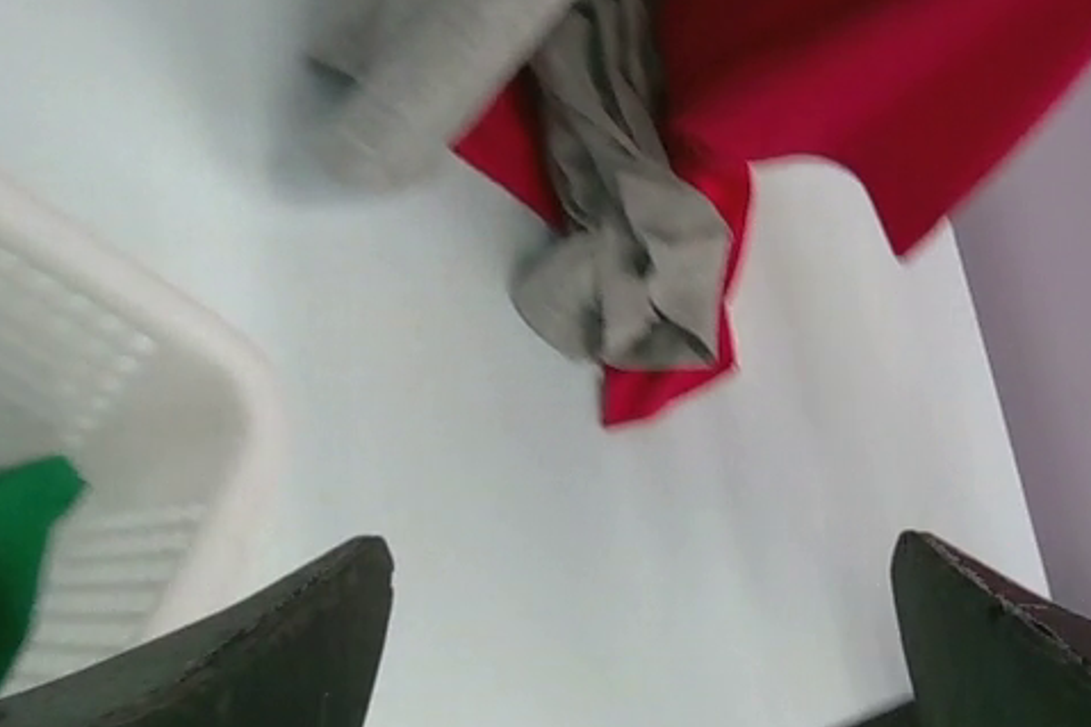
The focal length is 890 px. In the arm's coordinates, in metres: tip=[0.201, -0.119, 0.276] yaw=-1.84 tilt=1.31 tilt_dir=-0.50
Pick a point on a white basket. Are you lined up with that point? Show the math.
White basket: at (53, 347)
Spot straight below the gripper: (191, 674)
Gap right in the image ≈ -0.074 m
Gap up in the image ≈ 0.093 m
Image right, in the arm's axes = (cos(yaw), sin(yaw)) = (cos(-1.84), sin(-1.84)) = (-0.266, -0.964)
Image up, in the arm's axes = (-sin(yaw), cos(yaw)) = (0.964, -0.266)
Move = gap right × image right + gap up × image up = -0.074 × (-0.266, -0.964) + 0.093 × (0.964, -0.266) = (0.109, 0.047) m
Target = tip + move = (0.201, -0.119) + (0.109, 0.047) = (0.310, -0.072) m
Distance to move = √(0.109² + 0.047²) = 0.119 m
Lined up (within 0.02 m)? 0.119 ≥ 0.02, so no
